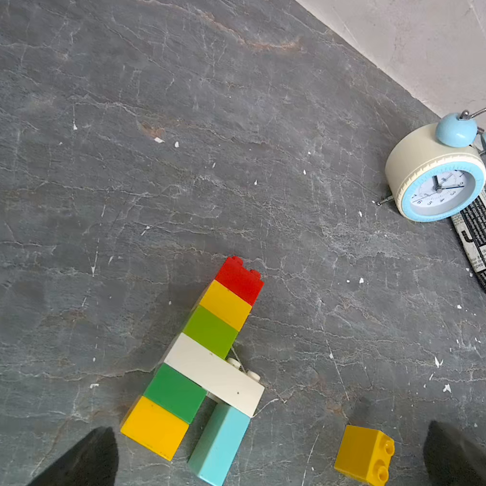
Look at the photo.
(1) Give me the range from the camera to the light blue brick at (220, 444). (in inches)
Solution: 7.4 inches.
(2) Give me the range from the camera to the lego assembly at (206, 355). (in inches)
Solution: 7.9 inches.
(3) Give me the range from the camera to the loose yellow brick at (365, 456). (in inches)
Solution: 8.9 inches.
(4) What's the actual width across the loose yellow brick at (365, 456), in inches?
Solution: 1.5 inches.
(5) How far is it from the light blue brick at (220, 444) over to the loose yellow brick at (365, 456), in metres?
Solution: 0.106 metres.
